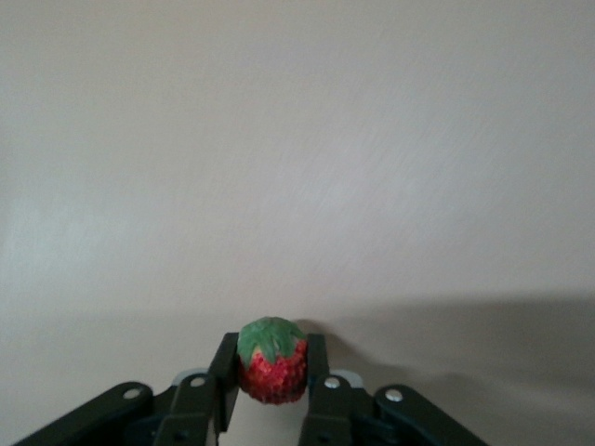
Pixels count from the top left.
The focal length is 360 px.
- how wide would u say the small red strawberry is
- 2.6 centimetres.
